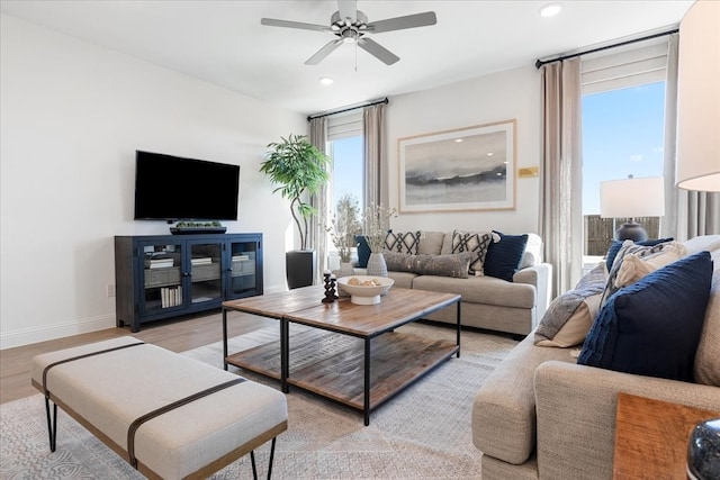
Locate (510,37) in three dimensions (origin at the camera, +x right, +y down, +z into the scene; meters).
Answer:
(1.40, -1.88, 3.38)

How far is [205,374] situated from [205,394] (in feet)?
0.55

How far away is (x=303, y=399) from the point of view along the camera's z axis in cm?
207

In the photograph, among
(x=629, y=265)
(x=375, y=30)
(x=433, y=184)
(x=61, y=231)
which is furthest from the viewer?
(x=433, y=184)

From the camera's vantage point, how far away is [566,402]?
3.13 ft

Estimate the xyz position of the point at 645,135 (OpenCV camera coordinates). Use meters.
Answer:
(2.76, -1.01, 3.51)

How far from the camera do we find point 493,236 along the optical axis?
11.9 feet

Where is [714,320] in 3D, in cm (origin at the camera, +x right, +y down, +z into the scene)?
(90, 20, 92)

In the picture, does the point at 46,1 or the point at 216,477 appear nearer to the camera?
the point at 216,477

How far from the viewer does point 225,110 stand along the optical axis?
4645 millimetres

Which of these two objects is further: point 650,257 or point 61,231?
point 61,231

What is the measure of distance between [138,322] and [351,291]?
2.34m

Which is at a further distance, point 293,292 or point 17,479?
point 293,292

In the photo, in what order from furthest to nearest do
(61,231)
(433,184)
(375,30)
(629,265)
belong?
(433,184)
(61,231)
(375,30)
(629,265)

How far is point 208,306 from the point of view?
4.07m

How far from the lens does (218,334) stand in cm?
336

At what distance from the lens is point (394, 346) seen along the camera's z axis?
269 cm

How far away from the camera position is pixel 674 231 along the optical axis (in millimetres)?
3303

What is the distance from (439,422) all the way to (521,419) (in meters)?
0.89

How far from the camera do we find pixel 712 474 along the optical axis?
1.35 ft

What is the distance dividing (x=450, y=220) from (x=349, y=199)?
1.58 m

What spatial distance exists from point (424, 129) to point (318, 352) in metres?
3.32

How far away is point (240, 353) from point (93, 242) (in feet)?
6.93
